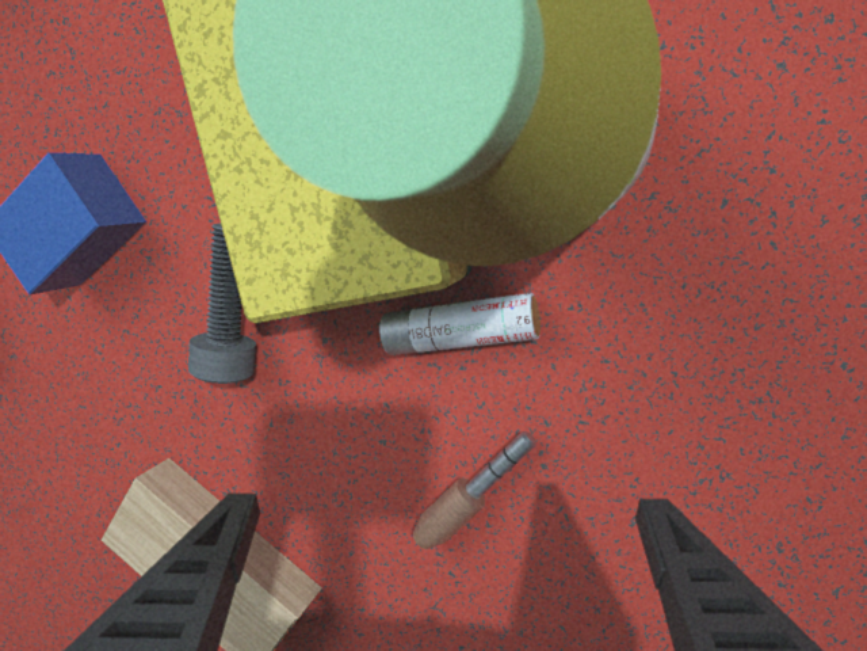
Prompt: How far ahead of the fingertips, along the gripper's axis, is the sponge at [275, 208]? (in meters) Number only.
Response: 0.091

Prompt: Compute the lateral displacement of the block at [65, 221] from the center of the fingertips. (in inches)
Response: left by 5.2

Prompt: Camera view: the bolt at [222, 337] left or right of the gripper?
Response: left

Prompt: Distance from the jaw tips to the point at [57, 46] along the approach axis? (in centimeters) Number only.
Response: 16.3

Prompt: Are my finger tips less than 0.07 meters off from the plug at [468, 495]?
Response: No.

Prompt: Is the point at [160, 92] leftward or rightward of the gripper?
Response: left

